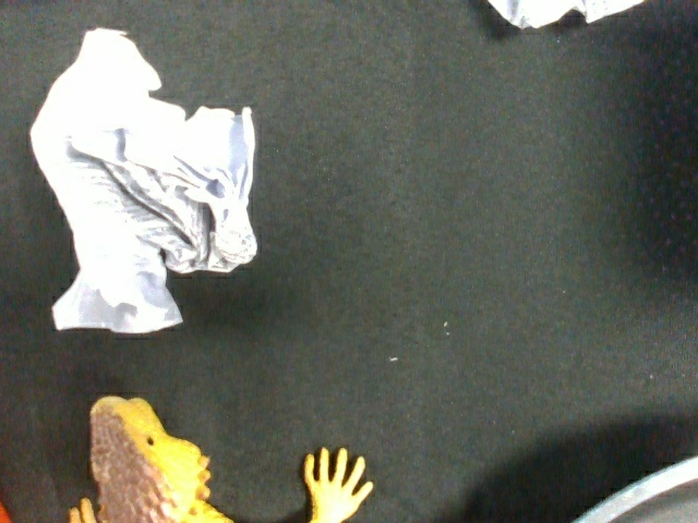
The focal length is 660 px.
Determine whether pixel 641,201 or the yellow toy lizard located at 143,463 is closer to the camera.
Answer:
The yellow toy lizard located at 143,463, by the look of it.
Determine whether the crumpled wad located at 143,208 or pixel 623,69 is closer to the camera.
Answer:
The crumpled wad located at 143,208, by the look of it.
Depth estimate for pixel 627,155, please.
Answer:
I'd estimate 22.7 cm.
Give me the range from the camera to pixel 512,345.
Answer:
It's 22.9 cm away.
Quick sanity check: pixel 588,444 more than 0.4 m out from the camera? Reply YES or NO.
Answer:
NO
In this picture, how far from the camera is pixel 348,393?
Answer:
23.0 cm.
